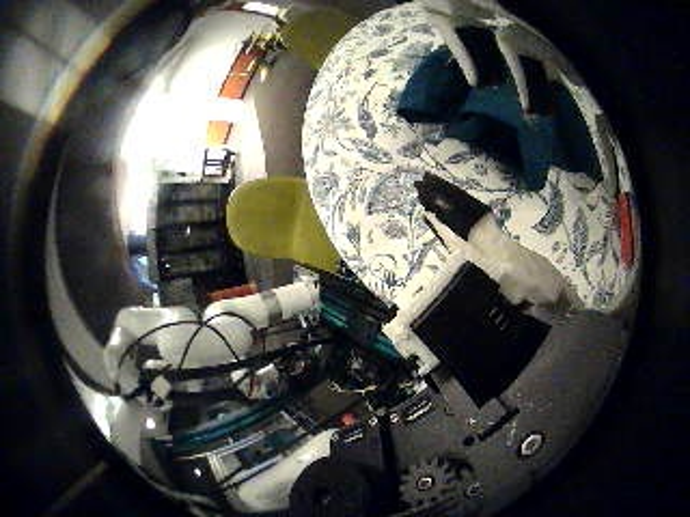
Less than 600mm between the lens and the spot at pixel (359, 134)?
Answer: yes
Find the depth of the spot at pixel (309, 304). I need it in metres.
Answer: 0.500m
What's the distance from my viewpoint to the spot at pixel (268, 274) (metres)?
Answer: 2.379m
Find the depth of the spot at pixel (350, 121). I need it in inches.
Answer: 11.0in
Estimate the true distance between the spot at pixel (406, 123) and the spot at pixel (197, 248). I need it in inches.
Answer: 151.1in
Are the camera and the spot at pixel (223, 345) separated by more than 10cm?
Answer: yes
